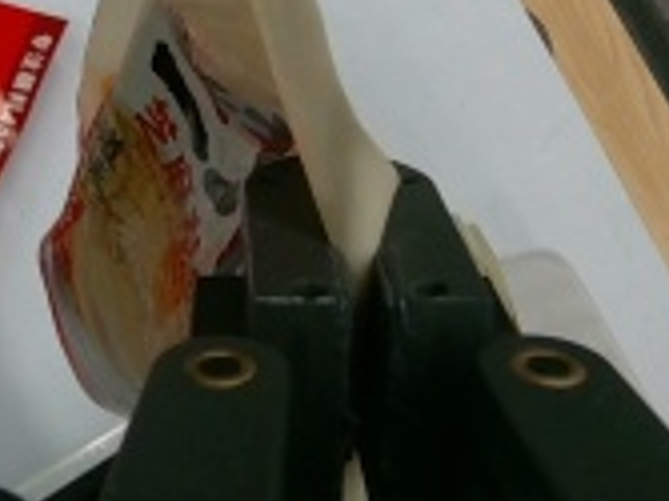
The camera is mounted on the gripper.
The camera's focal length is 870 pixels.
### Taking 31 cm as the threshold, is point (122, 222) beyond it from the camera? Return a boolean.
False

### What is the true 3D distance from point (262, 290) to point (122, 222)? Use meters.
approx 0.089 m

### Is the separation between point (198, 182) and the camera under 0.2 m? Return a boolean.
True

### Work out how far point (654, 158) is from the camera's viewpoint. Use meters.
About 0.523 m from the camera.

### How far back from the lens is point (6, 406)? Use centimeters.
That's 31.2 cm.

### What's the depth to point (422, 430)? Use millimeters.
Roughly 82 mm from the viewpoint.

